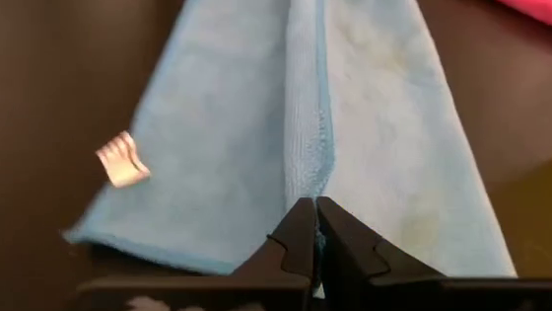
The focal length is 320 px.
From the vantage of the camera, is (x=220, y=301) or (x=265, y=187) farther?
(x=265, y=187)

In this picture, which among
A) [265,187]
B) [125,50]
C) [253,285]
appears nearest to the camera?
[253,285]

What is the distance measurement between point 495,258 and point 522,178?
0.290 feet

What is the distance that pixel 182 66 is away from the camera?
211 millimetres

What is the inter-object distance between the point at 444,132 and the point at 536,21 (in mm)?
302

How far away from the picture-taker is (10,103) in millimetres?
175

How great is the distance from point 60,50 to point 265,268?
0.213 m

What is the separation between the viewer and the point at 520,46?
340mm

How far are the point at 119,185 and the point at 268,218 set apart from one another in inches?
3.00

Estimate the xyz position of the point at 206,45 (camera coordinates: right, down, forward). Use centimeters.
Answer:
(-4.9, -7.7, 22.5)

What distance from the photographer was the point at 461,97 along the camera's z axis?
268 millimetres

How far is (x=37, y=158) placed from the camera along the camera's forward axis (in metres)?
0.163

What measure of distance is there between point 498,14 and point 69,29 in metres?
0.441

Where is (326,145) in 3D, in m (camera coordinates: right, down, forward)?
(0.025, -0.005, 0.160)

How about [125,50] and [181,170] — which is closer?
[181,170]

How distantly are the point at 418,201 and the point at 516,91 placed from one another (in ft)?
0.641

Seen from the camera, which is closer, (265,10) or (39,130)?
(39,130)

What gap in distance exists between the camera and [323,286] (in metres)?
0.091

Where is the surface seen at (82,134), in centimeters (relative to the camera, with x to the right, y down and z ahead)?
(-10.6, -1.1, 17.5)

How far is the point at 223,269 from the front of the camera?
149mm

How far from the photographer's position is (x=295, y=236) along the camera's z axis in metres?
0.075

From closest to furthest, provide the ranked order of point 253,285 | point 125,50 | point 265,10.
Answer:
point 253,285 → point 125,50 → point 265,10

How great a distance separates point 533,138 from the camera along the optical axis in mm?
259
